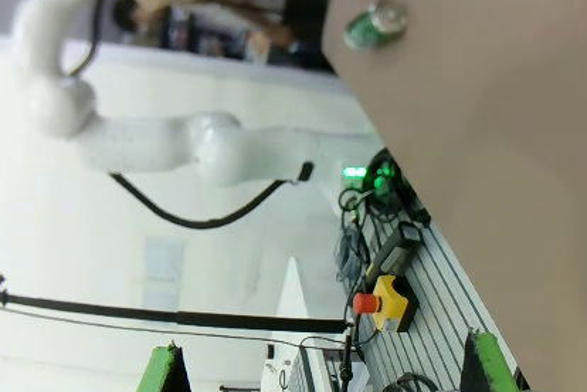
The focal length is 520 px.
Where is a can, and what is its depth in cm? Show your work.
Pixel: (380, 23)
Opposite edges: (368, 9), (385, 43)
Span in pixels = √((385 − 368)² + (43 − 9)²) = 38 px
Real span ≈ 5.5 cm
Depth = focal length × real span ÷ span in pixels = 520 × 5.5 ÷ 38 = 75.3 cm
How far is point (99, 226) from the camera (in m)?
2.032
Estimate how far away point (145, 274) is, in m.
2.202
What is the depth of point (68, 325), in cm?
227.4
